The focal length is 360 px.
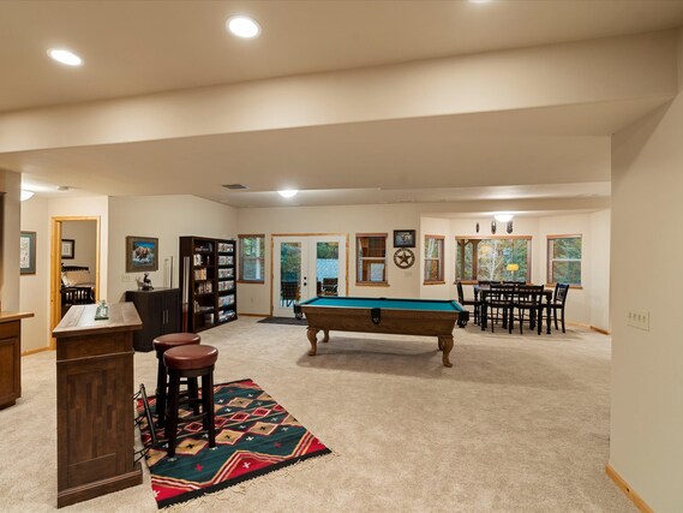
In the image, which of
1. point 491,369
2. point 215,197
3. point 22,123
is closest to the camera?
point 22,123

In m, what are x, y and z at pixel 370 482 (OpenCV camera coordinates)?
(0.19, 1.56, 2.48)

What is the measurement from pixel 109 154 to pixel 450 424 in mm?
4006

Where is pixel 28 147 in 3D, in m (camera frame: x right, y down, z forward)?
(-2.77, -0.97, 3.05)

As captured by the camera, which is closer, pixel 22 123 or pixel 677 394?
pixel 677 394

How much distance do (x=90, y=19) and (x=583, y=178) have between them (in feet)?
16.6

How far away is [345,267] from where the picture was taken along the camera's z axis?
8848 mm

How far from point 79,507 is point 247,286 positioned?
23.8 feet

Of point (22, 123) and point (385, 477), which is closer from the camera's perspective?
point (385, 477)

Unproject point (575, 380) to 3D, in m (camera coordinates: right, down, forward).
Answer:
(2.98, 1.58, 4.70)

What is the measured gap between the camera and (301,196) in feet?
24.8

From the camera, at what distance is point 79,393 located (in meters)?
2.20

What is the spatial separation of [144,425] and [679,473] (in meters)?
3.81

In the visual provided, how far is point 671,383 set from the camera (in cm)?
209

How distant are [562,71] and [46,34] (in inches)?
120

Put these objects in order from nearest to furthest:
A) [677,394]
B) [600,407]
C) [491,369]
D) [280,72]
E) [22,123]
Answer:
1. [677,394]
2. [280,72]
3. [22,123]
4. [600,407]
5. [491,369]

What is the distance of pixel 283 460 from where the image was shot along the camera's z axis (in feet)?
8.85

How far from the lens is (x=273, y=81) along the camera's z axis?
2.60 meters

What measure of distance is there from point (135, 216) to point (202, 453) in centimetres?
471

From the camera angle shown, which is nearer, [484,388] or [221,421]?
[221,421]

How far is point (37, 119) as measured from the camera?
3027 millimetres

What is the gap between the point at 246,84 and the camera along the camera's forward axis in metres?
2.64

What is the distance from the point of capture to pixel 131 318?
2.56 metres
